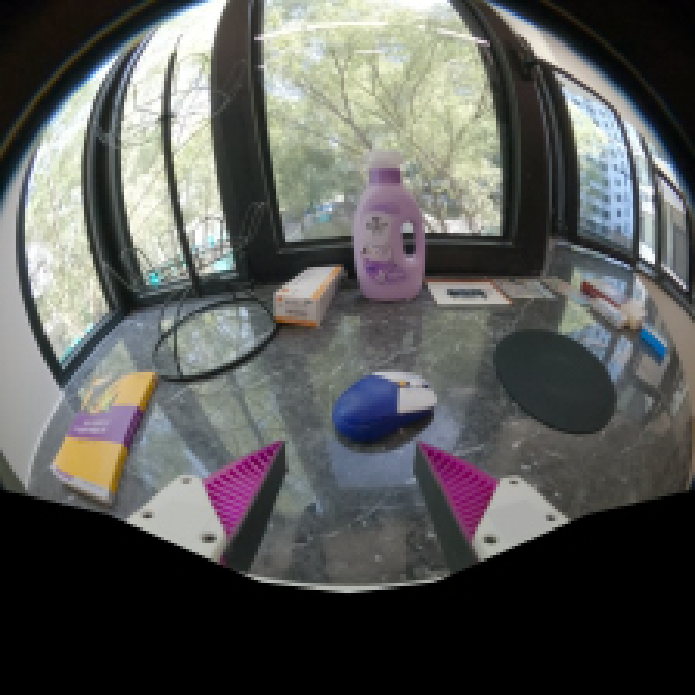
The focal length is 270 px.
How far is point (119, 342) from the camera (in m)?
0.482
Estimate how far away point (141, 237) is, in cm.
55.3
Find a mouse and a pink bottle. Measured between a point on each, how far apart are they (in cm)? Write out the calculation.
Mouse: pixel (380, 404), depth: about 24.0 cm
Pink bottle: pixel (386, 271), depth: about 45.4 cm
Difference in the image plane: about 18.6 cm
Depth difference = 45.4 - 24.0 = 21.4 cm
Straight-line distance = sqrt(difference in the image plane^2 + depth difference^2) = sqrt(18.6^2 + 21.4^2) = 28.4 cm
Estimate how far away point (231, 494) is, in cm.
8.9
